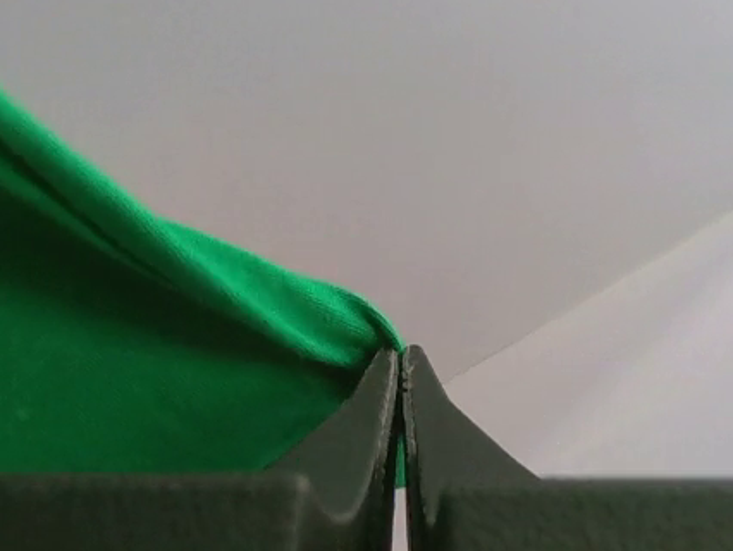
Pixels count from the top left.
**For this image, is the camera closer to the spot at pixel (x=381, y=49) or not, when compared with the spot at pixel (x=171, y=290)? Return a boolean.**
False

**How far does the spot at pixel (x=171, y=290) sit from the spot at pixel (x=381, y=49)?**
633 mm

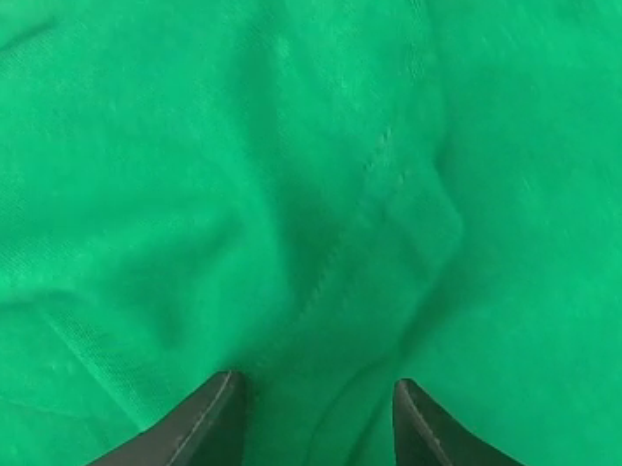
**How far does the spot at pixel (x=95, y=345) sit from the spot at pixel (x=563, y=423)?**
116 mm

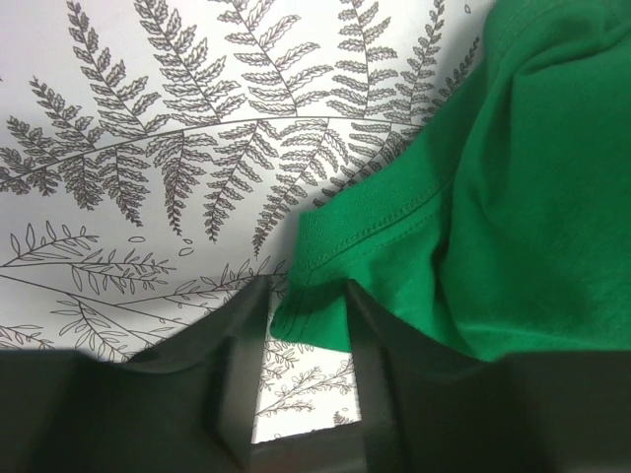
**How far does the spot at pixel (x=609, y=66) sit from the spot at pixel (x=154, y=237)?**
137 mm

